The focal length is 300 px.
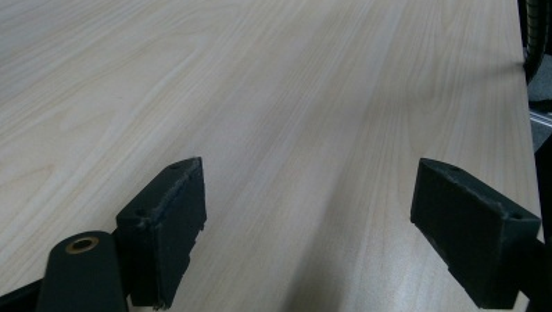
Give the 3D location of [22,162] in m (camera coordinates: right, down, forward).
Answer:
(-0.124, 0.003, 0.150)

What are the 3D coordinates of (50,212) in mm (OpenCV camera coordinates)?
(-101, 26, 136)

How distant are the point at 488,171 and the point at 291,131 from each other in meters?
0.118

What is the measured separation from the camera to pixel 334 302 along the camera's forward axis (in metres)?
0.125

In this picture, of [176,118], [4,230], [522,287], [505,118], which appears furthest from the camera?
[505,118]

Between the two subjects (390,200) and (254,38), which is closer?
(390,200)

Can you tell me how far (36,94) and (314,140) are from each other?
0.161m

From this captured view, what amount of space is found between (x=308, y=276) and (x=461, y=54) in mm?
219

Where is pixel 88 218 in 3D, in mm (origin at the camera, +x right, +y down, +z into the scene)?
(-85, 28, 137)

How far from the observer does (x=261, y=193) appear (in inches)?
5.95

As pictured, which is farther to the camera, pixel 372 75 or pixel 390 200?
pixel 372 75

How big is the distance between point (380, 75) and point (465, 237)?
6.34 inches

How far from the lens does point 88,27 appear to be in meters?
0.214

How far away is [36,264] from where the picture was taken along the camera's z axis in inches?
4.88

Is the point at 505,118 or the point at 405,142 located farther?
the point at 505,118

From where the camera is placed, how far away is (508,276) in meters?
0.066

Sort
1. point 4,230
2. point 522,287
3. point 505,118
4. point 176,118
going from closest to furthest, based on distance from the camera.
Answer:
point 522,287
point 4,230
point 176,118
point 505,118

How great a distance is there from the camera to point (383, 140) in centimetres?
17.8

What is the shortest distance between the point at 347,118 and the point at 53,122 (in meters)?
0.166

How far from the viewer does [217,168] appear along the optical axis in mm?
157

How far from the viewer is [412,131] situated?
18.5 centimetres

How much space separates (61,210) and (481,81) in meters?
0.277

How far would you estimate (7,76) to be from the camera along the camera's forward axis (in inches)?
7.11
